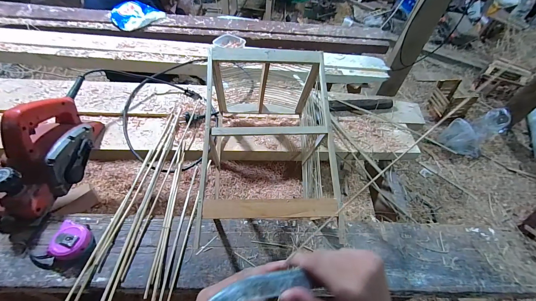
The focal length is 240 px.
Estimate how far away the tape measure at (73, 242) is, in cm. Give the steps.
Endpoints: (81, 224), (60, 260)
True size ≈ 7.3 cm
Size in the image = sqrt((81 - 60)^2 + (260 - 224)^2) = 42 px
Depth = focal length * true size / size in the image = 240 * 7.3 / 42 = 41.7 cm
